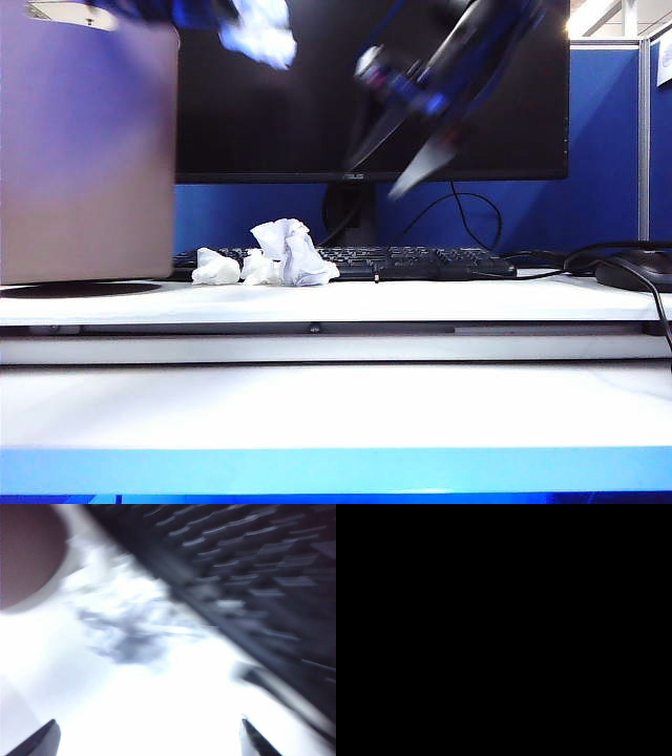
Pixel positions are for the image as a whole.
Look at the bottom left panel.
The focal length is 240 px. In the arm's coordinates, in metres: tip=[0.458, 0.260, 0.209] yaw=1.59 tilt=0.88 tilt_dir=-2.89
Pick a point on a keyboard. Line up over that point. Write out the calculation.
Keyboard: at (246, 572)
Where the gripper would land: (198, 713)
Gap right in the picture ≈ 0.046 m
Gap up in the picture ≈ 0.110 m
Picture right, in the arm's axes = (cos(yaw), sin(yaw)) = (cos(1.59), sin(1.59)) = (-0.019, 1.000)
Picture up, in the arm's axes = (-sin(yaw), cos(yaw)) = (-1.000, -0.019)
Move = gap right × picture right + gap up × picture up = 0.046 × (-0.019, 1.000) + 0.110 × (-1.000, -0.019) = (-0.111, 0.044) m
Target = tip + move = (0.458, 0.260) + (-0.111, 0.044) = (0.347, 0.304) m
Distance to move = √((-0.111)² + 0.044²) = 0.119 m
Already lined up (within 0.02 m)? 0.119 ≥ 0.02, so no
